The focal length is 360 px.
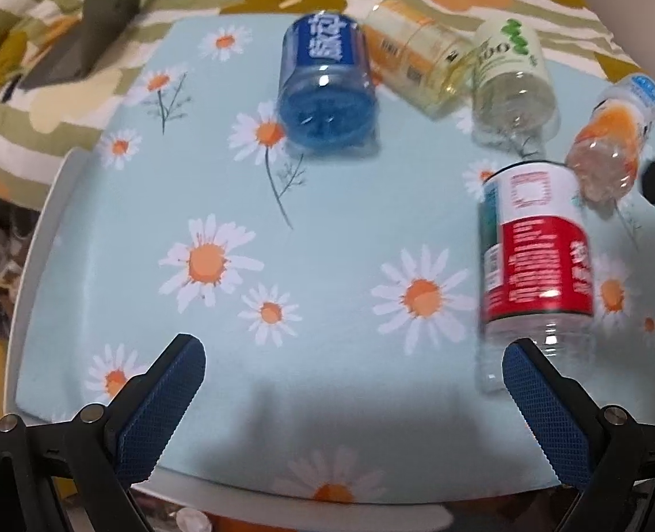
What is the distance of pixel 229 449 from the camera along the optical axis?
0.583 feet

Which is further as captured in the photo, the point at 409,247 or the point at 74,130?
the point at 74,130

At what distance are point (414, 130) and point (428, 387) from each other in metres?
0.180

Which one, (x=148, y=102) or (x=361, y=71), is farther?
(x=148, y=102)

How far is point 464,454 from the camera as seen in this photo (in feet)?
0.574

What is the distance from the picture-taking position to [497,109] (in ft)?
0.720

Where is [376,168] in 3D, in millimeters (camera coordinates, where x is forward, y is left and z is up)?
(235, -33, 67)

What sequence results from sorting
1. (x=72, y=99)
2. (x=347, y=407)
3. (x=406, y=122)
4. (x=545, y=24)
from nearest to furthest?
(x=347, y=407) → (x=406, y=122) → (x=72, y=99) → (x=545, y=24)

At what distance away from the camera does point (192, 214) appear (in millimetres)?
224

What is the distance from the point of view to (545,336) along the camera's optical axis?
149mm

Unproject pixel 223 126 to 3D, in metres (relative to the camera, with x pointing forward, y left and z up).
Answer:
(0.246, 0.081, 0.103)

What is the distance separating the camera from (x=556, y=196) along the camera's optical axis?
0.528ft

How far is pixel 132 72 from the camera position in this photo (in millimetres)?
523

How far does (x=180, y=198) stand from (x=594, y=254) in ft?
1.003

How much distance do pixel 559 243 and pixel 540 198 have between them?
0.028 metres

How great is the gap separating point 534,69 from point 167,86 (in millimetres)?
299

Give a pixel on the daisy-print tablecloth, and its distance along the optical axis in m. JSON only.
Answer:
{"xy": [220, 184], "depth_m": 0.231}

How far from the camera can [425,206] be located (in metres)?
0.226
